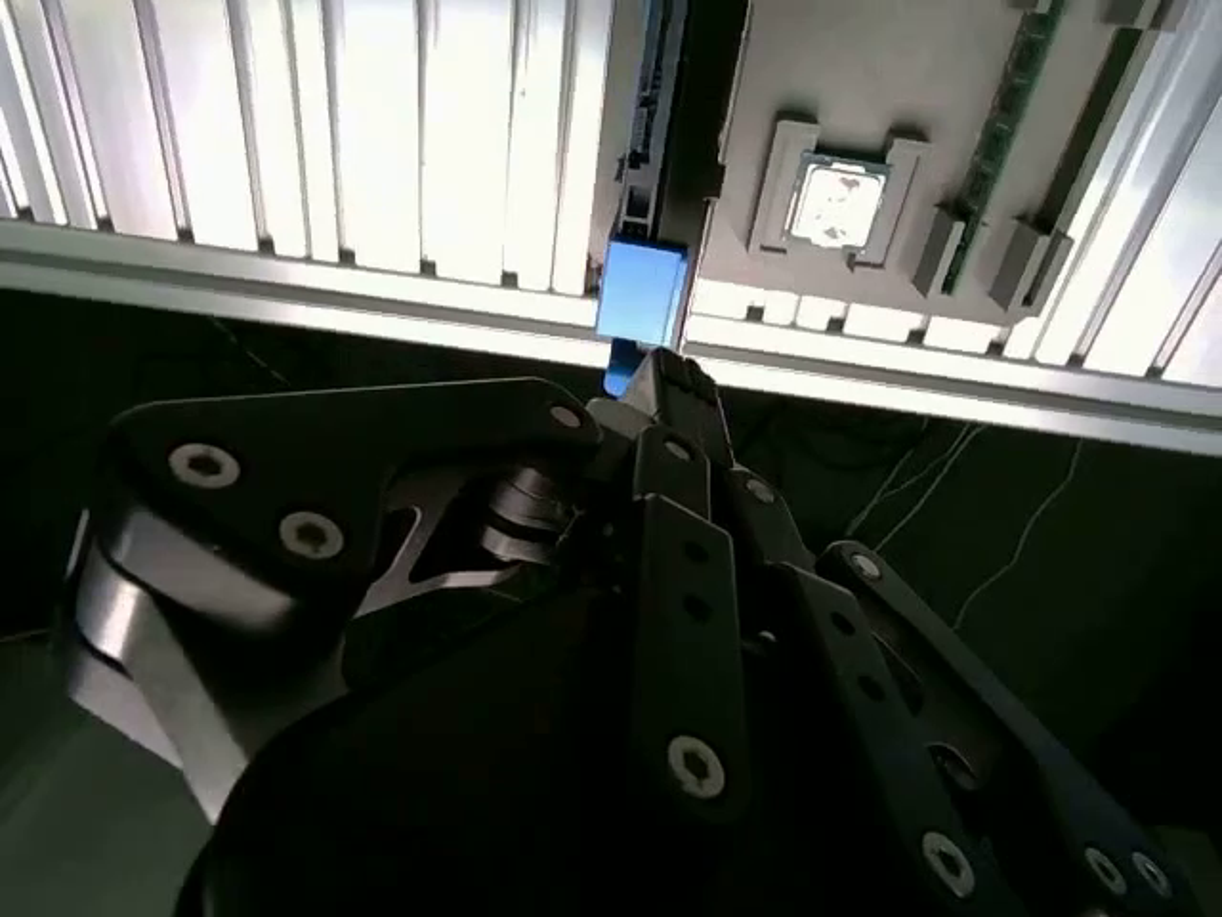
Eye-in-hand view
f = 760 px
Ignore everything else; how wide is the processor chip at [833, 209]? (Unit: centimetres) Leave out the unit.
3.5
If I'm looking through this camera, how far away is the grey holder block at [948, 230]? (Unit: centimetres) Leave out the unit.
31.2
What is the Euclidean distance between the grey holder block at [948, 230] and the processor chip at [833, 209]? (Unit: centimetres) Leave out the unit.
4.8
